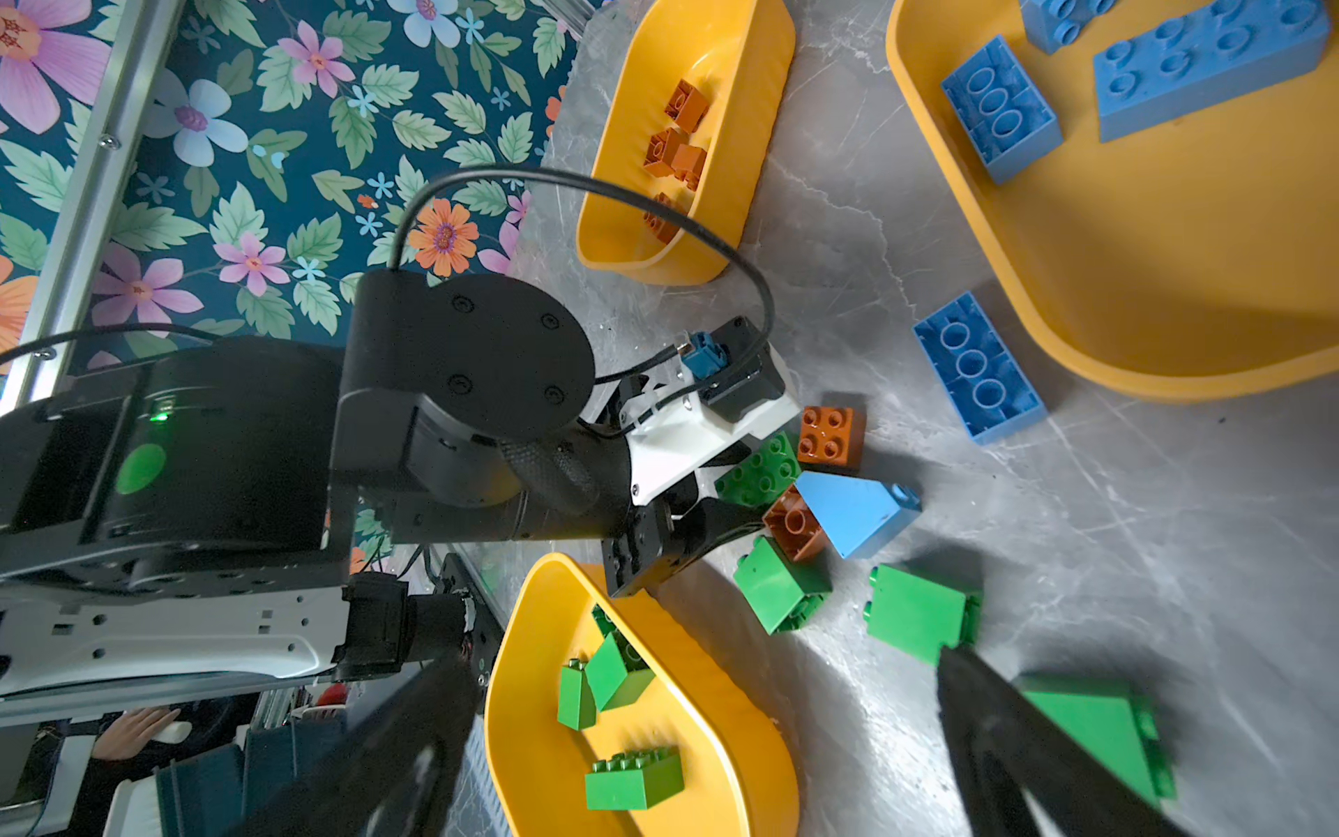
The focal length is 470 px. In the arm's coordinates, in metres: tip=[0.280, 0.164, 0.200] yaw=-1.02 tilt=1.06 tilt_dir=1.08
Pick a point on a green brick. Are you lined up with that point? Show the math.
Green brick: pixel (783, 588)
Where the gripper would land if lowered vertically: (938, 634)
Gap right in the picture: about -0.076 m
Gap up in the picture: about 0.021 m
Picture right, in the arm's axes = (cos(yaw), sin(yaw)) = (cos(-1.02), sin(-1.02)) = (0.523, -0.852)
Picture up, in the arm's axes = (-sin(yaw), cos(yaw)) = (0.852, 0.523)
Move = gap right * picture right + gap up * picture up = -0.076 * (0.523, -0.852) + 0.021 * (0.852, 0.523) = (-0.022, 0.076) m
Target = tip + move = (0.280, 0.164) + (-0.022, 0.076) = (0.258, 0.240) m
Length of the move = sqrt((-0.022)^2 + 0.076^2) = 0.079 m
Lined up (within 0.02 m)? 0.079 >= 0.02, so no
